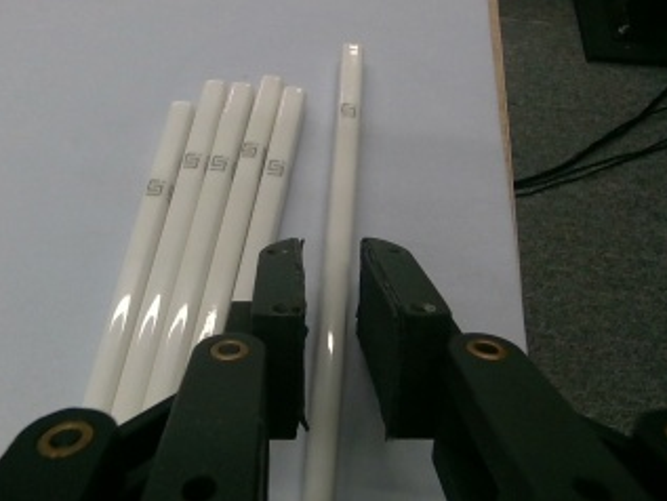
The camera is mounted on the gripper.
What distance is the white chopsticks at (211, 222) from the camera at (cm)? About 11.7 cm.
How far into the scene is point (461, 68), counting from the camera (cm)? About 15.6 cm.
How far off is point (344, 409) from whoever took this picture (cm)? About 10.3 cm.
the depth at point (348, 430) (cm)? About 10.2 cm.
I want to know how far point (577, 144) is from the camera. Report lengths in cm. About 102.1 cm.
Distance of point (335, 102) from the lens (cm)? About 14.6 cm.
